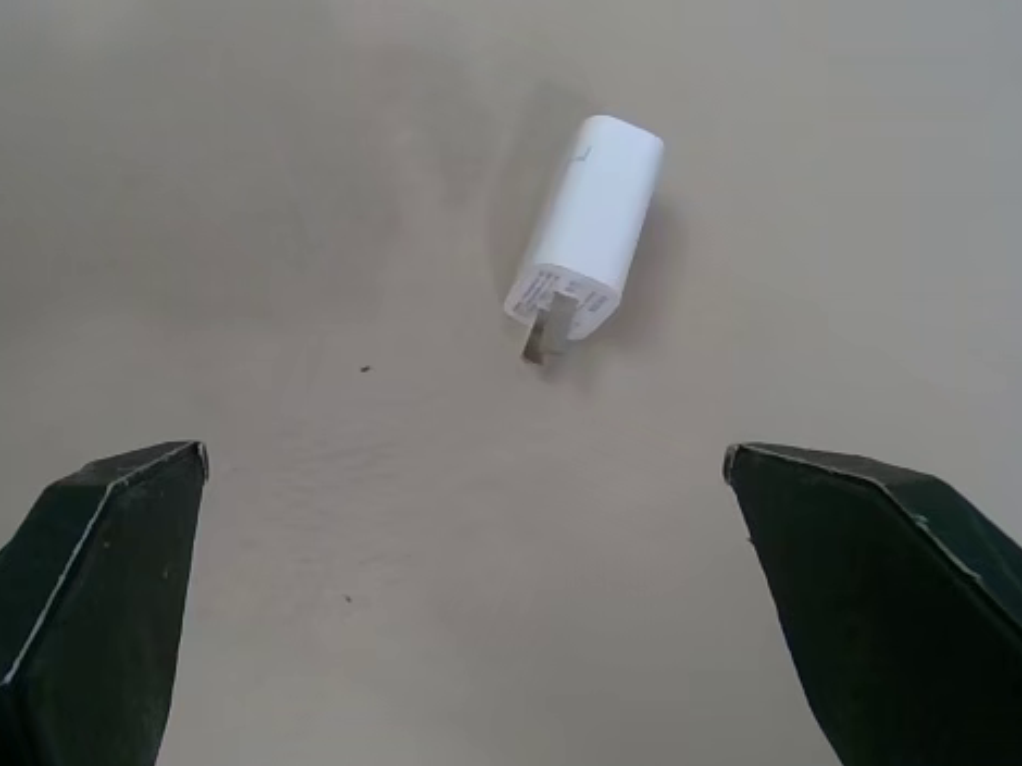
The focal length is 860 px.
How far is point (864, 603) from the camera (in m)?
0.076
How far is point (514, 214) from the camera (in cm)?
25.1
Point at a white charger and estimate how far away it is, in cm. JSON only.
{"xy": [568, 288], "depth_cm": 22.3}
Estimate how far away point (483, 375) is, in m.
0.234
